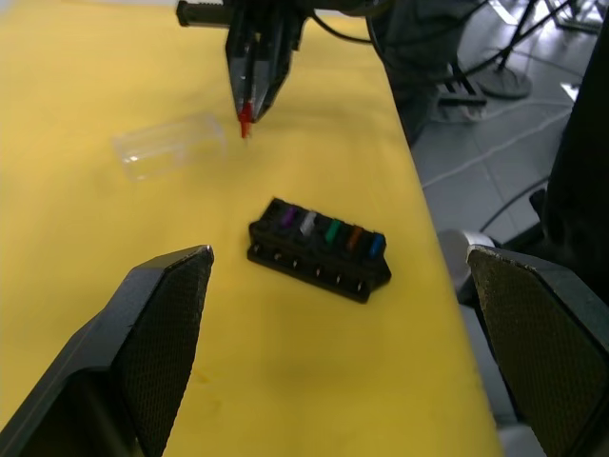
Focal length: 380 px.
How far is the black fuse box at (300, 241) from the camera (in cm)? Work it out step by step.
True size ~ 10.1 cm
Opposite edges: (252, 223), (390, 275)
Apparent size = sqrt((390 - 252)**2 + (275 - 223)**2) = 147 px
Distance = focal length * true size / apparent size = 380 * 10.1 / 147 = 26.1 cm
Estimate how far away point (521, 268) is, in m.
0.079
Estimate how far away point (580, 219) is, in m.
0.267
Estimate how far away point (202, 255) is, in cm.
9.6
